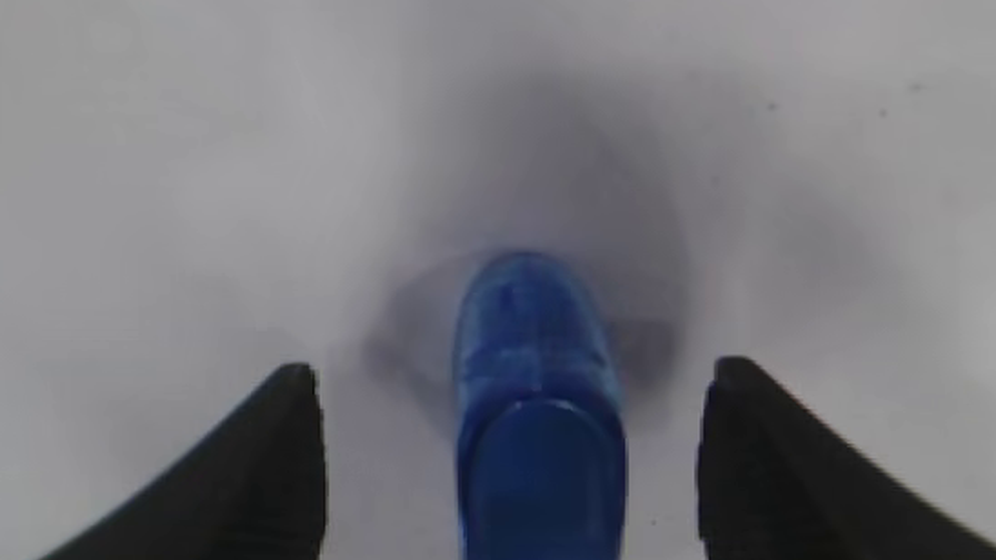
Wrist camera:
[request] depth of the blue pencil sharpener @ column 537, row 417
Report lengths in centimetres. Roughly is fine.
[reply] 10
